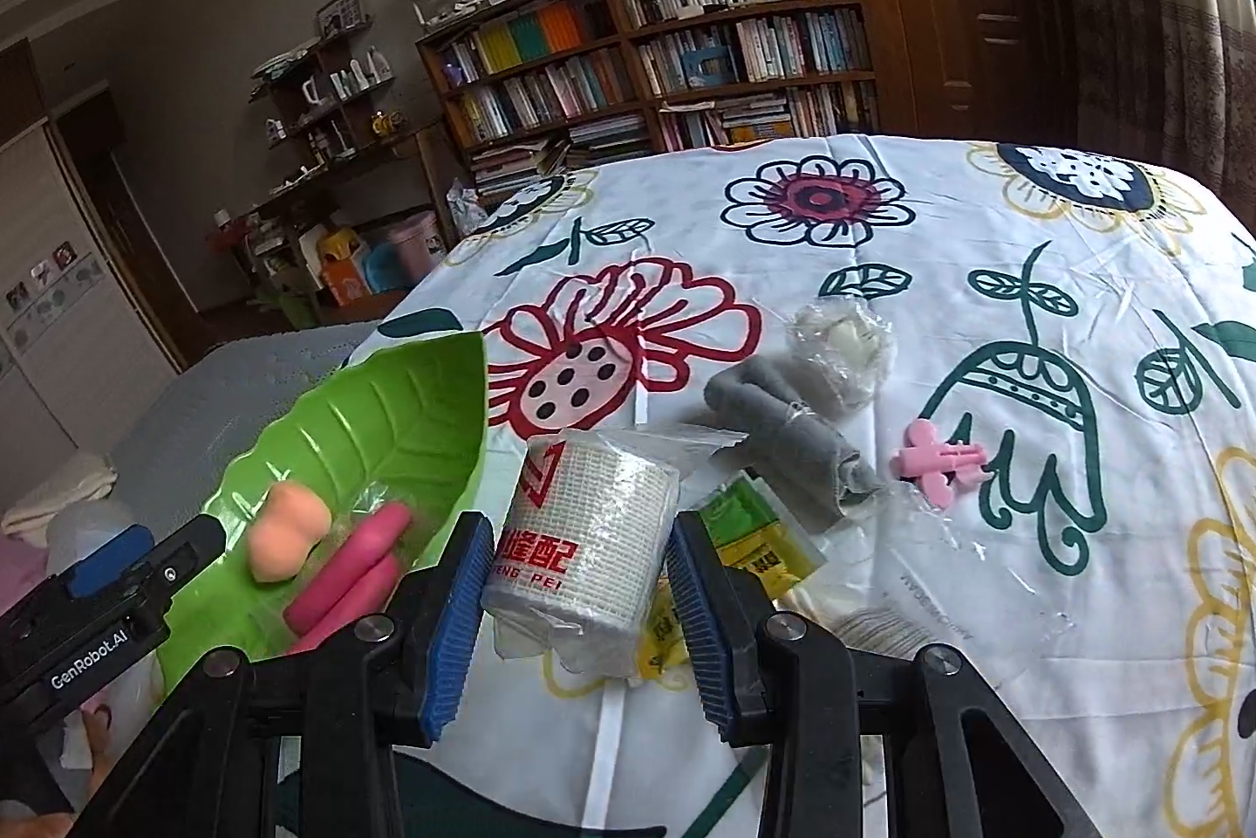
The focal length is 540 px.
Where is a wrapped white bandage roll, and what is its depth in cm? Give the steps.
Location: (582, 539)
Edge pixels: (509, 510), (663, 558)
Size in the image = √((663 - 509)² + (558 - 510)²) = 161 px
True size ≈ 3.4 cm
Depth = focal length × true size / size in the image = 540 × 3.4 / 161 = 11.4 cm
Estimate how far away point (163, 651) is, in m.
0.17
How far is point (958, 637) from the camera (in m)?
0.13
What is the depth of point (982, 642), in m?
0.12
